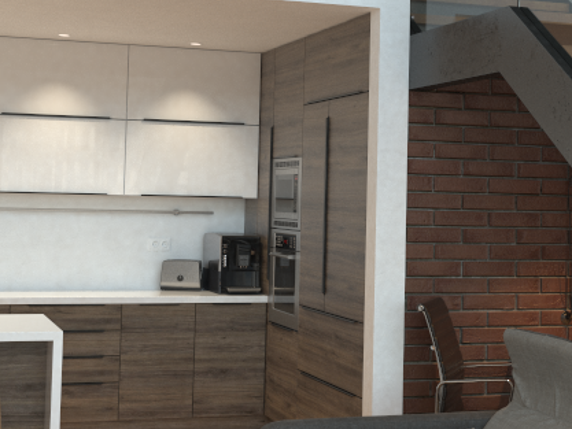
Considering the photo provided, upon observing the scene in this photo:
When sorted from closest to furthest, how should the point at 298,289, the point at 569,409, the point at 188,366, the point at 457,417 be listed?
1. the point at 569,409
2. the point at 457,417
3. the point at 298,289
4. the point at 188,366

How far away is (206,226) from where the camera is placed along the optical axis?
26.6 ft

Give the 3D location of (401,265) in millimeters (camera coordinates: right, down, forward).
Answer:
(563, 245, 5945)

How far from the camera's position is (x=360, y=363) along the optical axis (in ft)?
19.9

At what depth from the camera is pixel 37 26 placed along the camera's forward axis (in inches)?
273

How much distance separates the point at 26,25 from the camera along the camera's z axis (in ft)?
22.6

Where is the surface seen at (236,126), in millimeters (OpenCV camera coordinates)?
(-317, -567, 7832)

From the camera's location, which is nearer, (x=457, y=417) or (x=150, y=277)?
(x=457, y=417)

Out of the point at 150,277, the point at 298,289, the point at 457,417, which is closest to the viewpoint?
the point at 457,417

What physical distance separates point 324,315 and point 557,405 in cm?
239

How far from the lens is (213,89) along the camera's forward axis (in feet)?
25.5

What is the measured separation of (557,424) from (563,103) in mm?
1175

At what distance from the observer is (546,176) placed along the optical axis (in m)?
6.17

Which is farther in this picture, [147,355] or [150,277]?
[150,277]

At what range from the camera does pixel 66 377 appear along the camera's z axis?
7.28 m

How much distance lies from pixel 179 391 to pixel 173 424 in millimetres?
206

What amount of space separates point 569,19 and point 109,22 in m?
2.97

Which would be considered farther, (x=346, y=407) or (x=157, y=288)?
(x=157, y=288)

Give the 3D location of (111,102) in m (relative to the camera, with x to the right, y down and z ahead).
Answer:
(-1.08, -0.70, 7.59)

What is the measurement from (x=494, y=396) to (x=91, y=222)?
3023mm

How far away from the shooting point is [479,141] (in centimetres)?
606

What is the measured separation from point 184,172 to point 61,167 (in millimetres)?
768

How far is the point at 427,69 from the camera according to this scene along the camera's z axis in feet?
18.8
